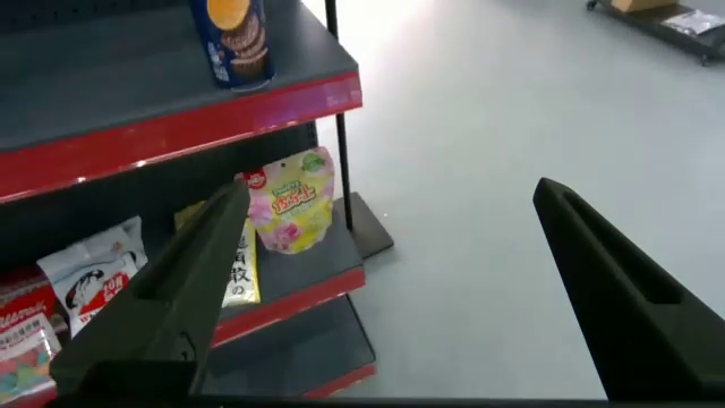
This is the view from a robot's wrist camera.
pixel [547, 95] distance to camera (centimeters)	192
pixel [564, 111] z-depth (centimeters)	185
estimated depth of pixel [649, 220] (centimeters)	145
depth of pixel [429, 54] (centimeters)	210
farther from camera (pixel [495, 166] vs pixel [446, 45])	pixel [446, 45]
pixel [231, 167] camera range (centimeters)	81
